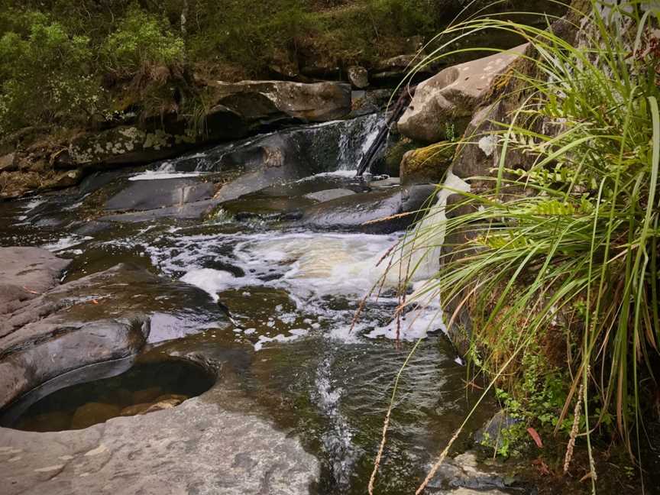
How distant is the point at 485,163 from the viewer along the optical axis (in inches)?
159

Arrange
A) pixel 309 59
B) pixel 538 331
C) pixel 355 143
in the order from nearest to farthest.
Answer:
pixel 538 331
pixel 355 143
pixel 309 59

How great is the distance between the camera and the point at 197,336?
398cm

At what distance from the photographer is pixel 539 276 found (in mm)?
1683

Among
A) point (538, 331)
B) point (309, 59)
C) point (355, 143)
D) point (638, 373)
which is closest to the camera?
point (638, 373)

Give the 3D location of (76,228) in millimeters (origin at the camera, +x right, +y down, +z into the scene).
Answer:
(-4247, -326, 8602)

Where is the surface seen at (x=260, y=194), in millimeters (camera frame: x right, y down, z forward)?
(-1222, -938, 9094)

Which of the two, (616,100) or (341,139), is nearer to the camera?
(616,100)

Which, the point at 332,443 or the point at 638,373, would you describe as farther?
the point at 332,443

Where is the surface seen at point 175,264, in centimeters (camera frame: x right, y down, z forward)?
(-188, 21, 625)

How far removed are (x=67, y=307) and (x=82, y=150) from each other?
8.18 m

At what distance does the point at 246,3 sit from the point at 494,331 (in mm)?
14776

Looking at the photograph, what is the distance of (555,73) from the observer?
6.41ft

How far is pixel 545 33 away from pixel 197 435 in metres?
2.32

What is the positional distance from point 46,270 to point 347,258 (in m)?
3.34

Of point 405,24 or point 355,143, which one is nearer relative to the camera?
point 355,143

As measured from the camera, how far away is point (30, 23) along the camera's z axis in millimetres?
11578

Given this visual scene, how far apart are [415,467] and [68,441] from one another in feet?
5.55

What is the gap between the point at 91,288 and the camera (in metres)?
4.82

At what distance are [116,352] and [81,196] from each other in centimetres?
804

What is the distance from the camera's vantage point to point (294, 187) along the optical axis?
31.0 feet

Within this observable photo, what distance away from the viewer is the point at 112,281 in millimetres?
5035

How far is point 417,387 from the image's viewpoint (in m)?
3.03
